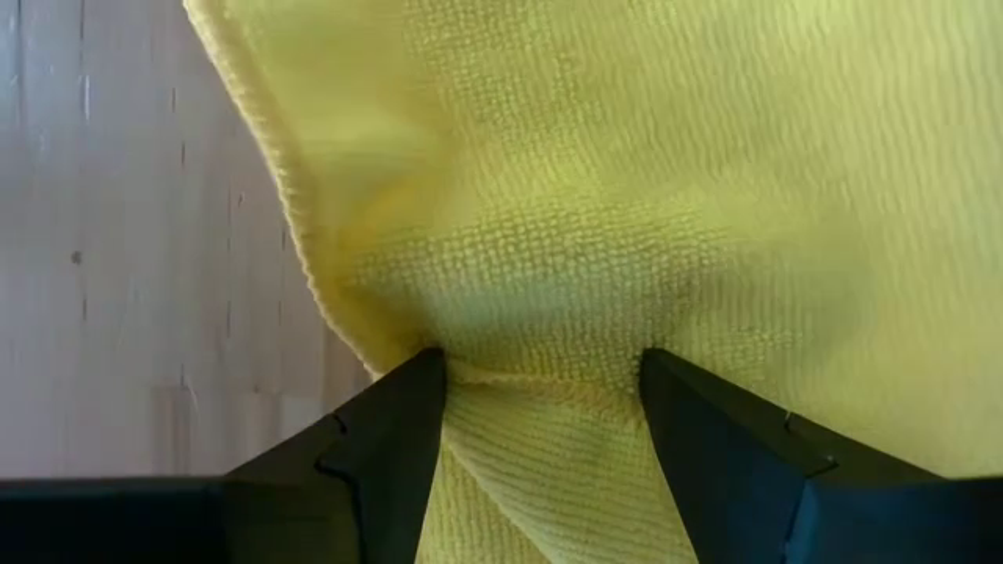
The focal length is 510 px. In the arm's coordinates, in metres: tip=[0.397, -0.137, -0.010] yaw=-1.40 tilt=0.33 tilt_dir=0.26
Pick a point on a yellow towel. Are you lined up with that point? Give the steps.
Yellow towel: at (539, 368)
Where the gripper would land: (552, 374)
Offset right in the picture: about -0.003 m
Offset up in the picture: about 0.001 m
Picture right, in the arm's axes = (cos(yaw), sin(yaw)) = (cos(-1.40), sin(-1.40)) = (0.170, -0.985)
Picture up, in the arm's axes = (-sin(yaw), cos(yaw)) = (0.985, 0.170)
Move = offset right * picture right + offset up * picture up = -0.003 * (0.170, -0.985) + 0.001 * (0.985, 0.170) = (0.000, 0.003) m
Goal = tip + move = (0.397, -0.137) + (0.000, 0.003) = (0.397, -0.134) m
Length of the move = sqrt(0.000^2 + 0.003^2) = 0.003 m
Lined up (within 0.02 m)? 0.003 < 0.02, so yes
